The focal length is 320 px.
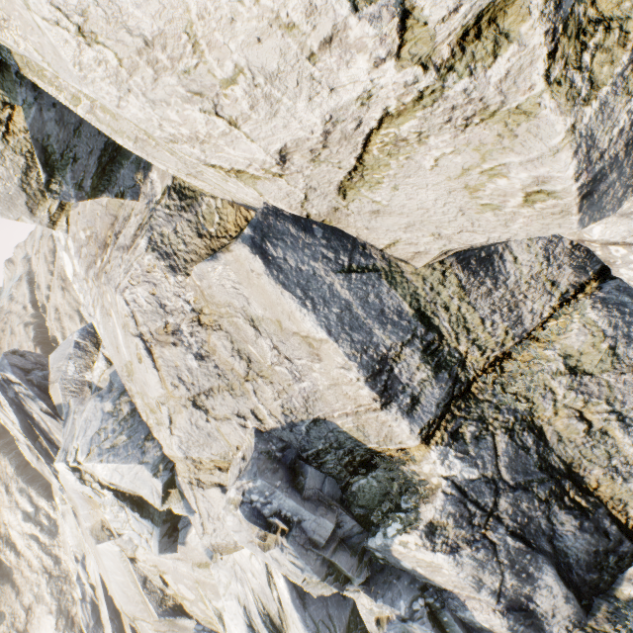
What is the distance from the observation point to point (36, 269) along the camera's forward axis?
3353 centimetres

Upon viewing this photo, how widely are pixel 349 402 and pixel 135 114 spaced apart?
5886 mm

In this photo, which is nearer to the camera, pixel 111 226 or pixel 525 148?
pixel 525 148

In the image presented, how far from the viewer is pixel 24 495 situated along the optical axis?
2209cm

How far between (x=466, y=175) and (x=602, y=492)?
22.4 ft

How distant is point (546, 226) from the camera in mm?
3613

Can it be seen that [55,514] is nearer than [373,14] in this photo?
No

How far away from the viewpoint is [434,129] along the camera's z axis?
10.8ft

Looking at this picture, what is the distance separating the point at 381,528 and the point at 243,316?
5801mm

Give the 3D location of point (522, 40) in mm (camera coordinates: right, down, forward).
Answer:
(1606, -2153, 2465)

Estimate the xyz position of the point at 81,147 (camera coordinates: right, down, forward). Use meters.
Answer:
(-5.20, -3.73, 7.01)

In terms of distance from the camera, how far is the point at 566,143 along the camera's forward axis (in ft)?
9.56

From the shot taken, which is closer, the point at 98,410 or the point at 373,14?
the point at 373,14

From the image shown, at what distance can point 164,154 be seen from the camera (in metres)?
5.83

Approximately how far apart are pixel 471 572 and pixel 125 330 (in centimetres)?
1029

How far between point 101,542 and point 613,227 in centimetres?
2042

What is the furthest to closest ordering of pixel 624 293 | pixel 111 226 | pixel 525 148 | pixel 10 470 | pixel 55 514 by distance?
pixel 10 470 → pixel 55 514 → pixel 111 226 → pixel 624 293 → pixel 525 148

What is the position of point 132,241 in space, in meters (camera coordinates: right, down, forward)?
(-4.74, -1.92, 8.13)

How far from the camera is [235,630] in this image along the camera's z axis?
9.62 m

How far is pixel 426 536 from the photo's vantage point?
21.3 feet

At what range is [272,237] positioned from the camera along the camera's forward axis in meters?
5.79

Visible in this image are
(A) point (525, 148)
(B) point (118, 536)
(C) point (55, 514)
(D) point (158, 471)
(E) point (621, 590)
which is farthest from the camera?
(C) point (55, 514)

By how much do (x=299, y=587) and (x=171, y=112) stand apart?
10.9 meters
